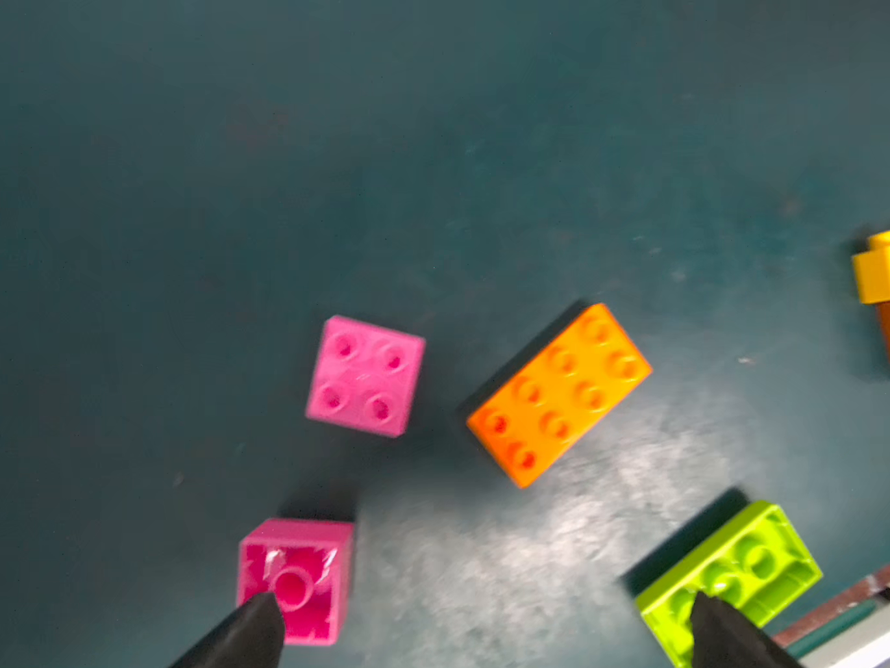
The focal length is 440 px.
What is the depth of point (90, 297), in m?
0.153
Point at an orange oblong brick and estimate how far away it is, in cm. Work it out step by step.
Position in the image: (550, 404)
Edges: (493, 456), (626, 334)
Span in the image = √((626 - 493)² + (456 - 334)²) = 180 px
True span ≈ 6.3 cm
Distance from the camera = focal length × true span / span in the image = 440 × 6.3 / 180 = 15.4 cm
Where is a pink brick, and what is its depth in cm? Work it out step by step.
Position in the image: (368, 364)
Edges: (354, 427), (376, 326)
Span in the image = √((376 - 354)² + (427 - 326)²) = 103 px
True span ≈ 3.2 cm
Distance from the camera = focal length × true span / span in the image = 440 × 3.2 / 103 = 13.7 cm
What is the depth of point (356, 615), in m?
0.162
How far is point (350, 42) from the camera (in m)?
0.158
